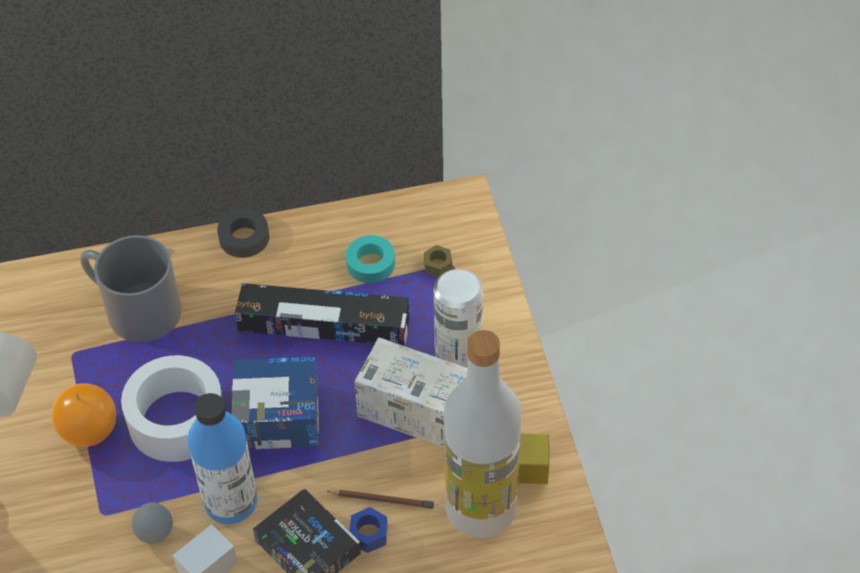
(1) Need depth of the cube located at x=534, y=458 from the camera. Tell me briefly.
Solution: Around 1.73 meters.
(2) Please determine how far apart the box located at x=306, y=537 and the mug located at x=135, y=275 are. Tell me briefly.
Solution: Roughly 0.41 meters.
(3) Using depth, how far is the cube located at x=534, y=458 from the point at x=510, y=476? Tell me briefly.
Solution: I get 0.09 meters.
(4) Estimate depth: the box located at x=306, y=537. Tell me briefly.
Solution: It's 1.69 meters away.
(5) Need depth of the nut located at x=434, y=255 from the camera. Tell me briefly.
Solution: It's roughly 1.94 meters from the lens.
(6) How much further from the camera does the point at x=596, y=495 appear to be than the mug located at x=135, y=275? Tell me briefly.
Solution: I'd say 0.80 meters.
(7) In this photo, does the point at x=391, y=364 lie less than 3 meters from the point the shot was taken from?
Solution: yep
